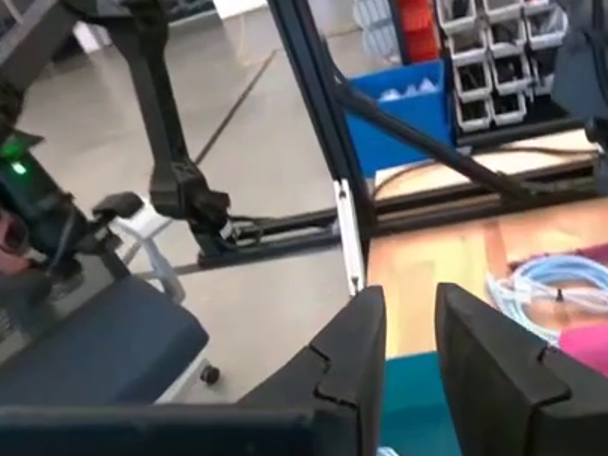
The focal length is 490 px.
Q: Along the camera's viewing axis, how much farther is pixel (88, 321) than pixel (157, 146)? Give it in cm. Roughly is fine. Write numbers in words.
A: Sixty-nine centimetres.
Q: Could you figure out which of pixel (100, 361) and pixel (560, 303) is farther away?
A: Pixel (100, 361).
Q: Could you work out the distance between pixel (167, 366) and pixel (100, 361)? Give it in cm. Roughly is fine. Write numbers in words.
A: Eighteen centimetres.
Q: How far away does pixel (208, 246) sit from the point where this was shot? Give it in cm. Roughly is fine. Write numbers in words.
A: Eighty centimetres.
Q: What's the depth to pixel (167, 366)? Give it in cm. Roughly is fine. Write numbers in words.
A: One hundred eighteen centimetres.
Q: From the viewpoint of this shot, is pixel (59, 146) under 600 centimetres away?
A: Yes.
